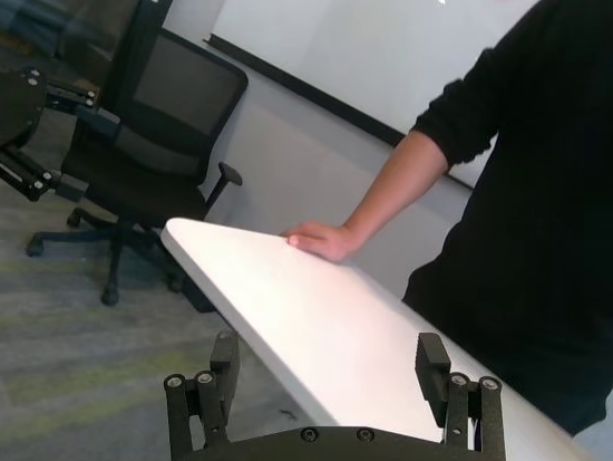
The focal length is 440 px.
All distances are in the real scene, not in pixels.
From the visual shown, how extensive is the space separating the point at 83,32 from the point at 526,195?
2680 millimetres

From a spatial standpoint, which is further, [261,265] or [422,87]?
[422,87]

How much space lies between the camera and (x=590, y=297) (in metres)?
0.61

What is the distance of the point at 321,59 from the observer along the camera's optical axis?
5.611 ft

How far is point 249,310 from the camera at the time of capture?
1.403ft

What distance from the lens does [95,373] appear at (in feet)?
4.28

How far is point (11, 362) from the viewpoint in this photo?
3.910ft

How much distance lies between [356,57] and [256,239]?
3.986 feet

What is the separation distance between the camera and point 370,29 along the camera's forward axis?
1.59 metres

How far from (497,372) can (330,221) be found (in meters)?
0.98

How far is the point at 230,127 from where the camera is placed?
199.2 cm

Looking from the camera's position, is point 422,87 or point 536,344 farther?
point 422,87

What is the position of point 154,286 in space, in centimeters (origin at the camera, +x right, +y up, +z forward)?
(-65.6, -24.0, 188.5)

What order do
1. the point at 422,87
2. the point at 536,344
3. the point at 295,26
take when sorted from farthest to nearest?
the point at 295,26 → the point at 422,87 → the point at 536,344

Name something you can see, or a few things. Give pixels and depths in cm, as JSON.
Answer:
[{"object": "black office chair", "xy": [155, 122], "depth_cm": 186.0}, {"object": "table", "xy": [310, 311], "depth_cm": 50.6}]

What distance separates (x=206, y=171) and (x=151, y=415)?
109.1 cm

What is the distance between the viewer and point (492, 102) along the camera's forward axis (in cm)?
70.4

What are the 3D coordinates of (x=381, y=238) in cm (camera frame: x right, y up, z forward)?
(26.1, -2.6, 153.5)
